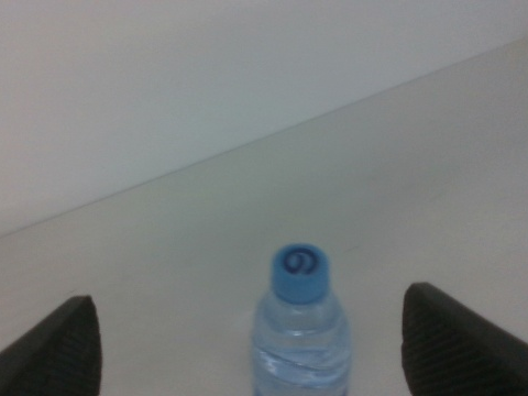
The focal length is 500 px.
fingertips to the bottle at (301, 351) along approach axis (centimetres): 10.8
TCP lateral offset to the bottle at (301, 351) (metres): right by 0.027
